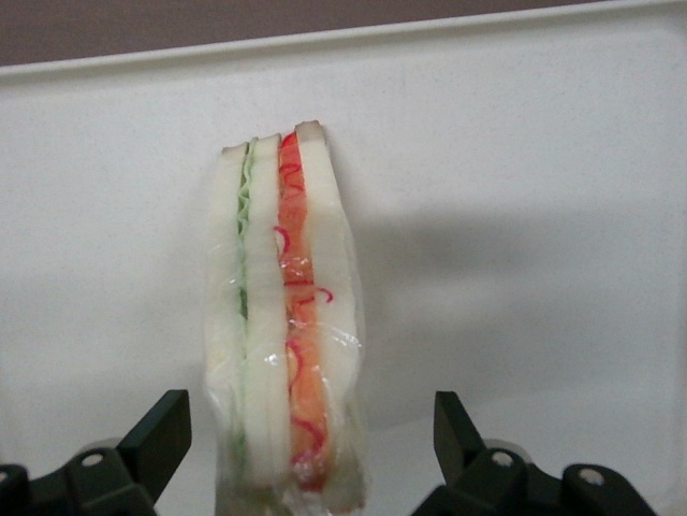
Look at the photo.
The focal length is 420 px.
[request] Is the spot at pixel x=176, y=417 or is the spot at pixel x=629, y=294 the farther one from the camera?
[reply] the spot at pixel x=629, y=294
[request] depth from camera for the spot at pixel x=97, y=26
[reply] 178 mm
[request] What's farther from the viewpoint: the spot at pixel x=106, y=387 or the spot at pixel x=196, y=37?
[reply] the spot at pixel x=106, y=387
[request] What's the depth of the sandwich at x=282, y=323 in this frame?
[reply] 127 mm
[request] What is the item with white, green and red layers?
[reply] It is a sandwich in clear wrapping.
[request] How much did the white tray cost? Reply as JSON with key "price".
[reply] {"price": "can't tell from the photo"}
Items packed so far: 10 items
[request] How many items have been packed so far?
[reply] So far, 10 items have been packed.
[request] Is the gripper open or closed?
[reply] It is open.
